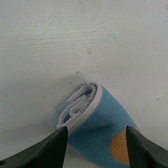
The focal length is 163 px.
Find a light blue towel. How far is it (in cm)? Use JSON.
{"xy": [95, 125], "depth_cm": 16.3}
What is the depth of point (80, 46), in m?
0.198
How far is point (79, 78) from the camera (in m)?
0.205
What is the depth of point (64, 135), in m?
0.133
